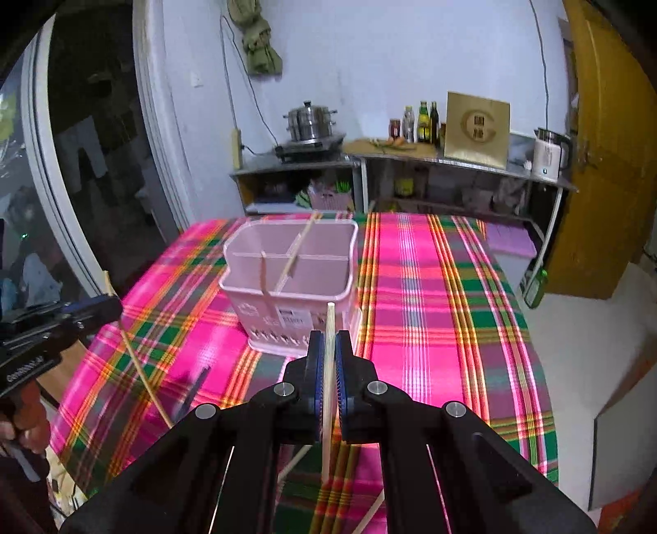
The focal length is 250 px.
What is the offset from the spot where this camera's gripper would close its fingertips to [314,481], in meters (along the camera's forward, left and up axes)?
(0.056, 0.013, -0.164)

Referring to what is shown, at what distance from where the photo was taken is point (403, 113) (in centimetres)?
121.5

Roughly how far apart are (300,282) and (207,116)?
1.243 m

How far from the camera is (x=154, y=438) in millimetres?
215

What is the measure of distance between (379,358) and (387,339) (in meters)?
0.032

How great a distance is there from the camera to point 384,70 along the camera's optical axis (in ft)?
3.529

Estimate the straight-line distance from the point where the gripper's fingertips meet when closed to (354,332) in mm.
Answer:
201

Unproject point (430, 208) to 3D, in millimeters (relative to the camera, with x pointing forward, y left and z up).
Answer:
(1422, -637, 409)

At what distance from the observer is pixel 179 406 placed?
0.840 ft

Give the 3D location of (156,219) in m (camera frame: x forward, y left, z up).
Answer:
(1.763, 1.454, 0.478)

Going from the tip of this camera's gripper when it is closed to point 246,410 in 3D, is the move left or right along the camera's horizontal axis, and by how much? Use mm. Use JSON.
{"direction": "left", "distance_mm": 26}

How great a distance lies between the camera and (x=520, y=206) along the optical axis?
3.717 ft

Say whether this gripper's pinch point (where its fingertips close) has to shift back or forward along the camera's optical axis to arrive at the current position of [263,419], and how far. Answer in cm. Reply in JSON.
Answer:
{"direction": "back", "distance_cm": 6.4}

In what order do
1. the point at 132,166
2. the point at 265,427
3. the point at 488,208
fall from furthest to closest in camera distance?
1. the point at 132,166
2. the point at 488,208
3. the point at 265,427

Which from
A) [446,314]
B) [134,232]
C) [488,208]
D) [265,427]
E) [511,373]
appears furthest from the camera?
[134,232]

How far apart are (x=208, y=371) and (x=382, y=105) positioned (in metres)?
1.548

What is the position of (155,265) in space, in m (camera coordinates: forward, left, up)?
(0.536, 0.435, 0.024)

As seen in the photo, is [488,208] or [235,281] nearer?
[235,281]

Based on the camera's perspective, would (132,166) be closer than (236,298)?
No

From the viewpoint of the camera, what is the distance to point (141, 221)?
246.1 cm

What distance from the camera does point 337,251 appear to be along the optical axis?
309mm

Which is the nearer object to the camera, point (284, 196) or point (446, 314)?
point (446, 314)

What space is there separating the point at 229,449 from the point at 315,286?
22.8 centimetres

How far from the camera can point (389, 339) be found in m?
0.312

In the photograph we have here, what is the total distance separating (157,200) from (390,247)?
1911 mm

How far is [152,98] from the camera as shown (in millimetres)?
749

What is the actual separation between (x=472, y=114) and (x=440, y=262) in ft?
2.694
